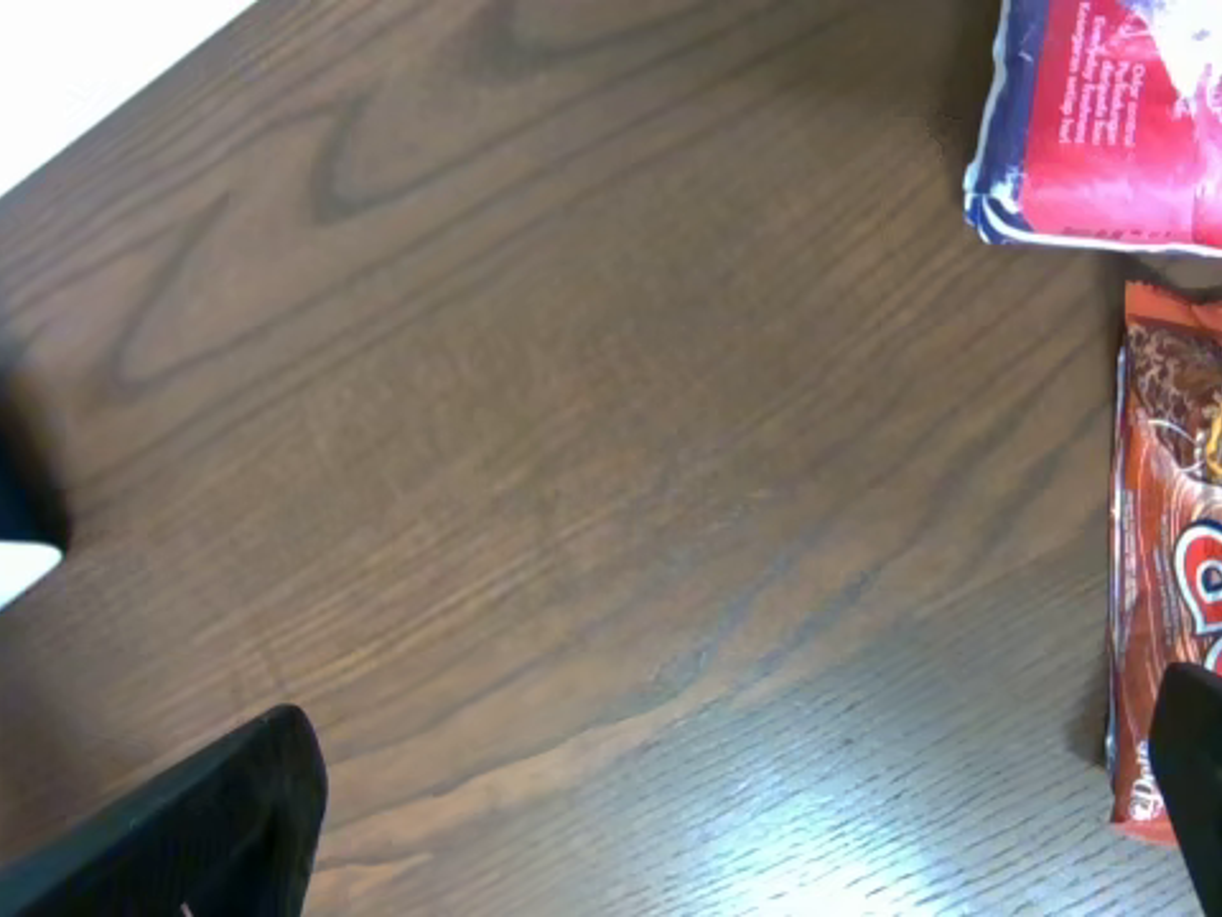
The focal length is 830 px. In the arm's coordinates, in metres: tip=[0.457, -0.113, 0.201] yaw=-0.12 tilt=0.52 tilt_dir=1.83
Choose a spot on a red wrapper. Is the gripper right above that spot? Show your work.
Red wrapper: pixel (1195, 355)
Spot straight below the gripper: (831, 579)
Error right in the image ≈ 0.118 m
Error up in the image ≈ 0.077 m
Image right, in the arm's axes = (cos(yaw), sin(yaw)) = (cos(-0.12), sin(-0.12)) = (0.993, -0.120)
Image up, in the arm's axes = (-sin(yaw), cos(yaw)) = (0.120, 0.993)
Move = error right · image right + error up · image up = 0.118 · (0.993, -0.120) + 0.077 · (0.120, 0.993) = (0.126, 0.062) m
Goal = tip + move = (0.457, -0.113) + (0.126, 0.062) = (0.583, -0.051) m
Distance to move = √(0.126² + 0.062²) = 0.140 m
Lined up (within 0.02 m)? 0.140 ≥ 0.02, so no
